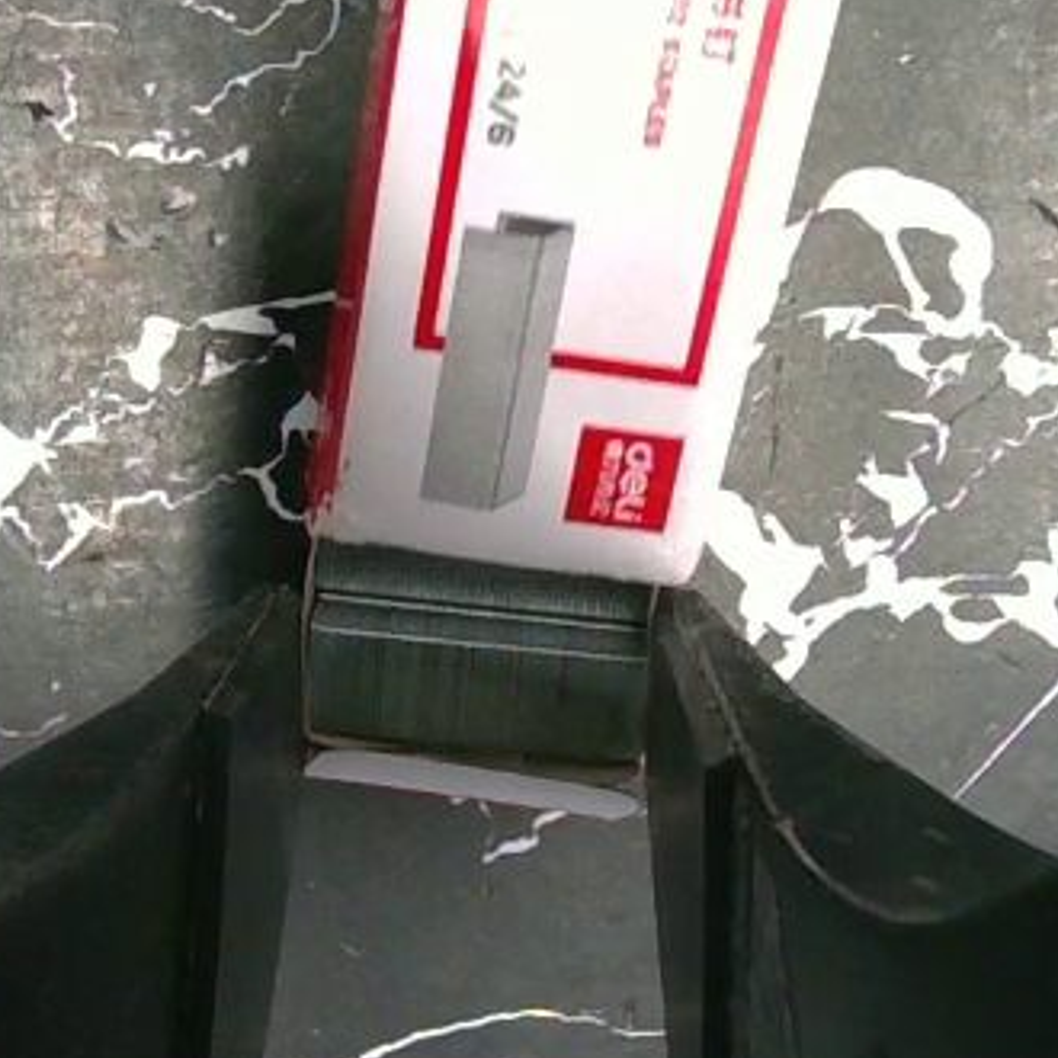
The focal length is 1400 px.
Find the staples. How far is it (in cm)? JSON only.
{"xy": [479, 655], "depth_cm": 13.9}
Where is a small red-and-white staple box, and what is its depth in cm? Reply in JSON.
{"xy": [581, 216], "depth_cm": 12.3}
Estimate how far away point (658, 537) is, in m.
0.135
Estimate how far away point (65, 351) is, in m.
0.142
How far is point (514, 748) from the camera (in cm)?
14.1
